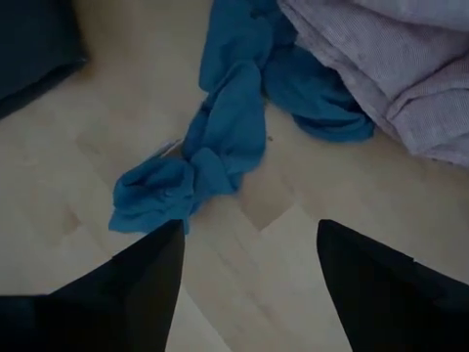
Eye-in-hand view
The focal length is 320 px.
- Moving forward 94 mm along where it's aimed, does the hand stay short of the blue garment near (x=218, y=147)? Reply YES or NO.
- YES
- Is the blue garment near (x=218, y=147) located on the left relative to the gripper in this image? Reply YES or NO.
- YES
